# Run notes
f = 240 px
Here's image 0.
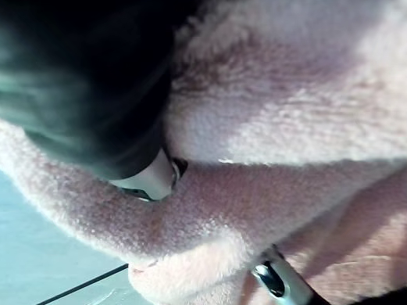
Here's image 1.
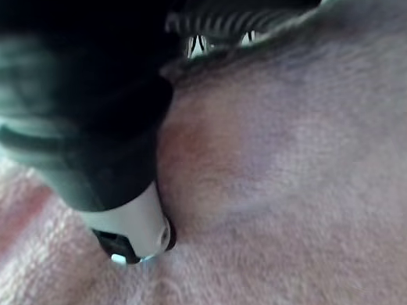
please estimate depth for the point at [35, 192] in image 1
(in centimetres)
9.3 cm

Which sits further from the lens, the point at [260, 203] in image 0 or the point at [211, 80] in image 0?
The point at [260, 203] in image 0

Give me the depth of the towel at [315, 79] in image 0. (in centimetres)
6.5 cm

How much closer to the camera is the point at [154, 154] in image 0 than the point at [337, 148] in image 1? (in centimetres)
2.5 cm

